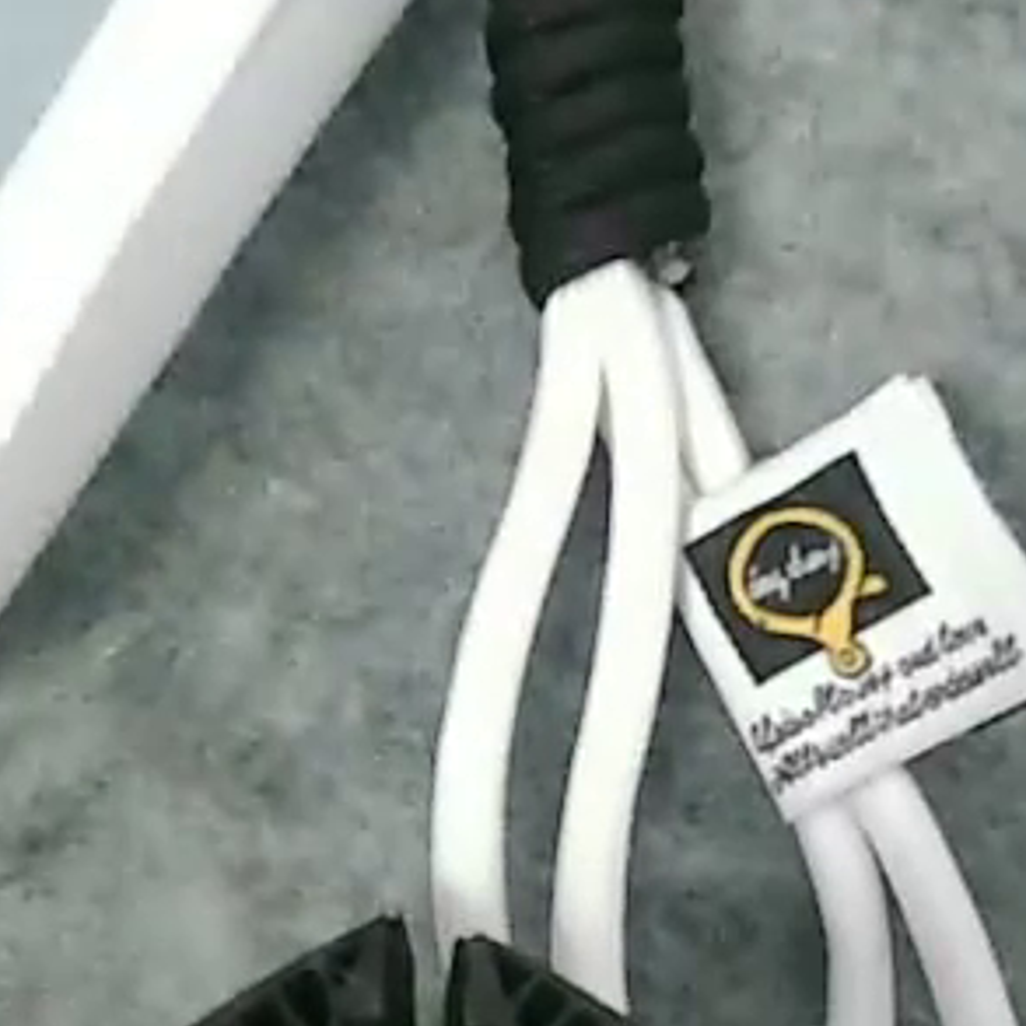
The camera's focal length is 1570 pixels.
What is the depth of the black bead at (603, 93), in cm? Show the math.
Physical size ≈ 2.0 cm
Opposite edges: (491, 108), (689, 82)
Size in the image = √((689 - 491)² + (108 - 82)²) = 200 px
Depth = focal length × physical size / size in the image = 1570 × 2.0 / 200 = 15.7 cm
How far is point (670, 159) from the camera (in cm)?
15.2
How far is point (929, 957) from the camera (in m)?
0.16
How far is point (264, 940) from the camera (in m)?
0.17
